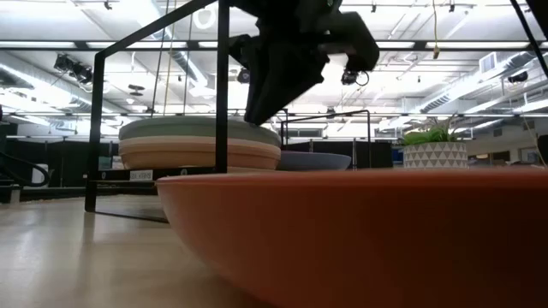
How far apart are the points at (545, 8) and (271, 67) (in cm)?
38.6
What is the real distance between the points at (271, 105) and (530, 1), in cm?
40.4
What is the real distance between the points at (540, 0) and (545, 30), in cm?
4.0
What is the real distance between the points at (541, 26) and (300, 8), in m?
0.37
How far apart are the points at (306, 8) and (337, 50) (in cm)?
5.3
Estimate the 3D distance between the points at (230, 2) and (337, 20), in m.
0.11
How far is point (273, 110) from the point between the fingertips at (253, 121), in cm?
2.3
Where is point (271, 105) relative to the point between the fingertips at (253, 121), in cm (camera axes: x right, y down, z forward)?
1.8, -1.5, -0.8
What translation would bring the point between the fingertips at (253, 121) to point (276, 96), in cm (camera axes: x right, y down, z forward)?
2.3, -2.3, -1.0
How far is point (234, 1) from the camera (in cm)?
25.6
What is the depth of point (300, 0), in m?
0.25
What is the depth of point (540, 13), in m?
0.38
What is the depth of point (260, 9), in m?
0.26
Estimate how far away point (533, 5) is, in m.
0.38
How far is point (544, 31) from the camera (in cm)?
38.3
